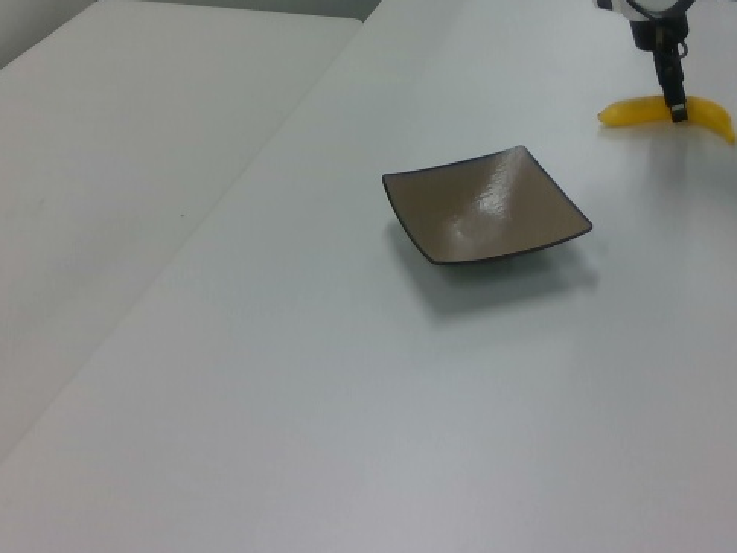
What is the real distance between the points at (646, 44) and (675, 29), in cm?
4.4
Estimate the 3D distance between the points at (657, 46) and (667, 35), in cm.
2.1
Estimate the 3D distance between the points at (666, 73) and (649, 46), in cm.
4.8
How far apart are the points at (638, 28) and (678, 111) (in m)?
0.141
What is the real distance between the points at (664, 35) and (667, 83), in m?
0.066
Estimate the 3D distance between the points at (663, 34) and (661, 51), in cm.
2.6
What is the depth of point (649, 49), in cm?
132.0
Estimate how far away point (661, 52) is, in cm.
131.4
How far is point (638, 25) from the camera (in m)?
1.306
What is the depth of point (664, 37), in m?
1.299
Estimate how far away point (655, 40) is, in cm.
130.5
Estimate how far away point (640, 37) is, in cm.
131.8
